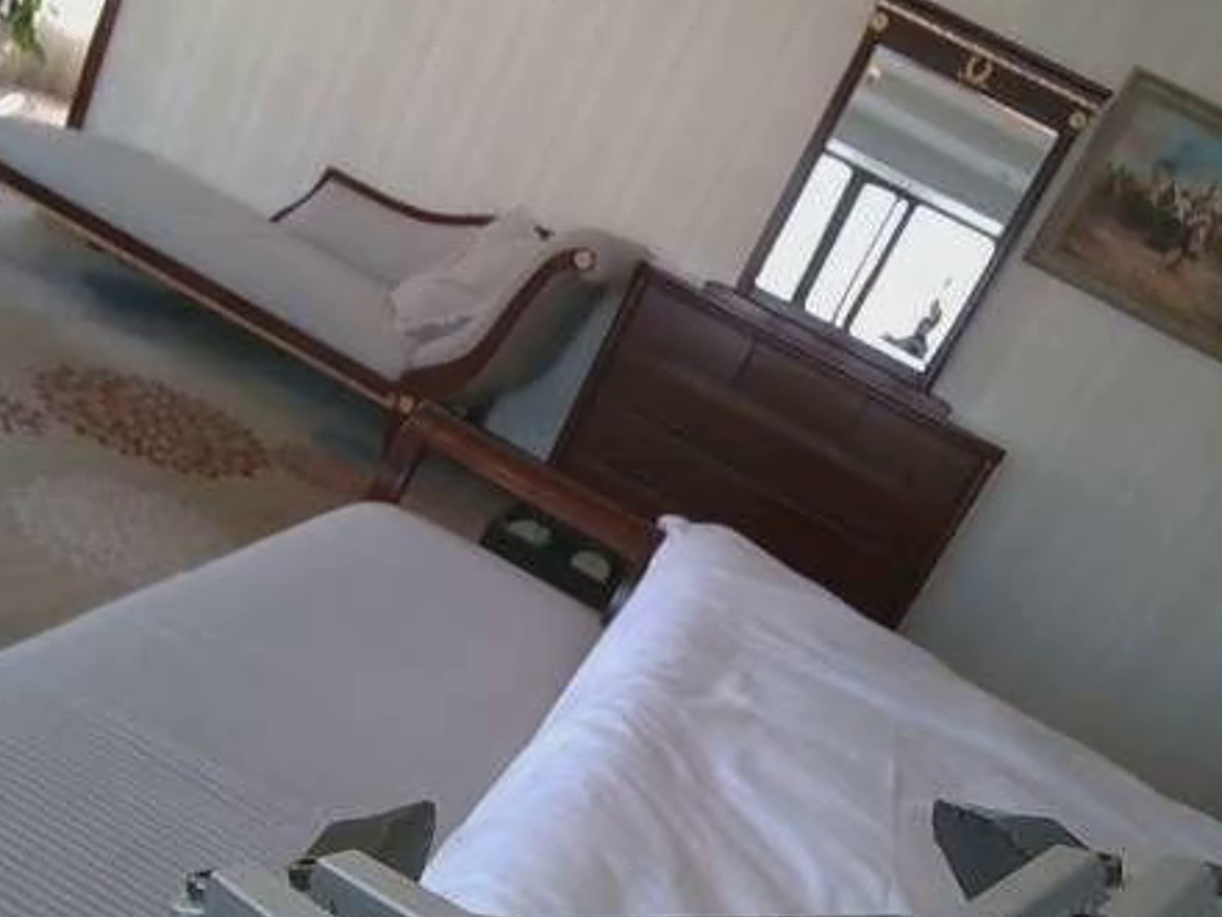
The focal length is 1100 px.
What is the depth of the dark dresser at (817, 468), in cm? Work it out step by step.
True size ≈ 113.8 cm
Edge pixels: (597, 358), (950, 535)
Size in pixels = √((950 - 597)² + (535 - 358)²) = 395 px
Depth = focal length · true size / size in pixels = 1100 · 113.8 / 395 = 316.9 cm
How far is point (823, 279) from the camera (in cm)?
345.8
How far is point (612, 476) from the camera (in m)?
3.281
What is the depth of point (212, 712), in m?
1.027
